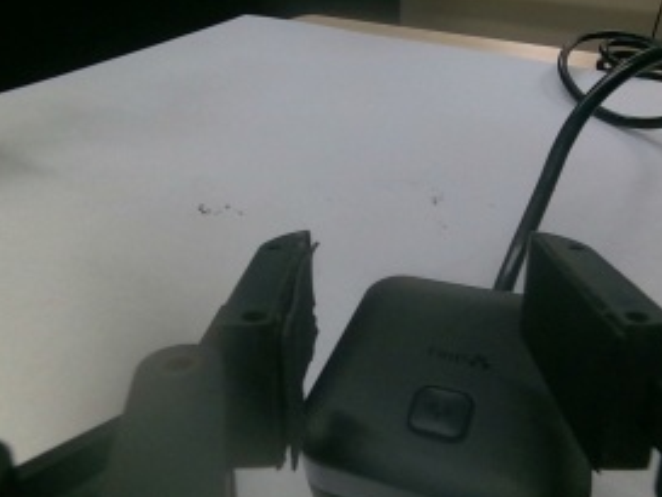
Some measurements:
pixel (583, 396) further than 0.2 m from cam No.
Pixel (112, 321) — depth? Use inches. 9.3 in.
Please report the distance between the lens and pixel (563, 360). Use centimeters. 8.2 cm.
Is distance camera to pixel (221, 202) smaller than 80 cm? Yes.
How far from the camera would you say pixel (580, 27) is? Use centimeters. 139.7 cm.
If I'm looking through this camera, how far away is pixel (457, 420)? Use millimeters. 106 mm.
